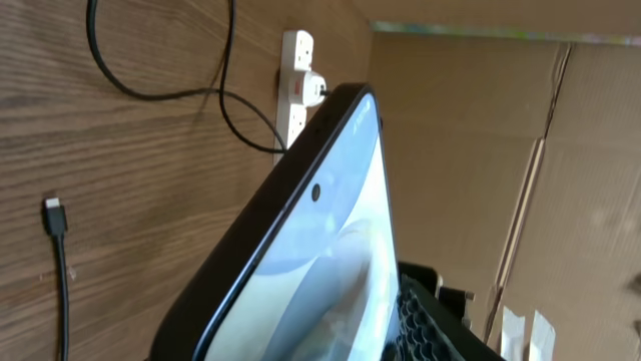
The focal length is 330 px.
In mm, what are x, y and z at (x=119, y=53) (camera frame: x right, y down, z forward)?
(-161, -102, 257)

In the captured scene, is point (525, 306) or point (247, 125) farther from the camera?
point (525, 306)

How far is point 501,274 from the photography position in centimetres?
81.2

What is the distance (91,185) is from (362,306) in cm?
26.4

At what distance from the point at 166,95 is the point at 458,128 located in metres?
0.696

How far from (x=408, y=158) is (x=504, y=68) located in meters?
0.302

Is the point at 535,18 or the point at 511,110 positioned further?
the point at 511,110

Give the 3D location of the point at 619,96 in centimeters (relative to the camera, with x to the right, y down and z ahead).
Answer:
(63.0, -17.8, 68.1)

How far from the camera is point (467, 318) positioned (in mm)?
224

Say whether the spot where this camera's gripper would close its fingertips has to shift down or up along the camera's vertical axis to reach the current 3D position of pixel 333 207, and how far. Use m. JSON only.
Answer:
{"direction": "up", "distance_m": 0.028}

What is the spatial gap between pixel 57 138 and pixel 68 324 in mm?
151

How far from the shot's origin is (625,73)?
673 mm

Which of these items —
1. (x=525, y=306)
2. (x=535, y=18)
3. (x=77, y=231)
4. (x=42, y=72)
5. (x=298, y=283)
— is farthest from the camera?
(x=525, y=306)

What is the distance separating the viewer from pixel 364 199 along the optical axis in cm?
8.3

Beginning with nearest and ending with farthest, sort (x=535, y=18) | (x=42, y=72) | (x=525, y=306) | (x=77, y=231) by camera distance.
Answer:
(x=42, y=72), (x=77, y=231), (x=535, y=18), (x=525, y=306)

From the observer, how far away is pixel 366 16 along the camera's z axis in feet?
2.492

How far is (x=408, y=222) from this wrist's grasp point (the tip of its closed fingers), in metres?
0.822

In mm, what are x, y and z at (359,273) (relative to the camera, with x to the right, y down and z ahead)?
(10, 24, 85)

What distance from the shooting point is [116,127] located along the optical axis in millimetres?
268

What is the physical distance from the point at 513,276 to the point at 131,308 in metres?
0.831

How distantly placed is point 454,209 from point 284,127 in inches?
21.39

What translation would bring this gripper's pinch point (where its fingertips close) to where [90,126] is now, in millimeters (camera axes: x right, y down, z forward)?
(-177, -76, 154)

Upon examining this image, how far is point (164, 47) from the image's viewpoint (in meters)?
0.294

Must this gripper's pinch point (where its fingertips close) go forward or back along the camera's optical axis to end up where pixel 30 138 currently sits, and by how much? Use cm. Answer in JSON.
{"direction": "forward", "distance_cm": 12.0}

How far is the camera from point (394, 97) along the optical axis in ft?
2.787

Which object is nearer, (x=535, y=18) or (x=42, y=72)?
(x=42, y=72)

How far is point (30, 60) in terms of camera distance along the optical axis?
207mm
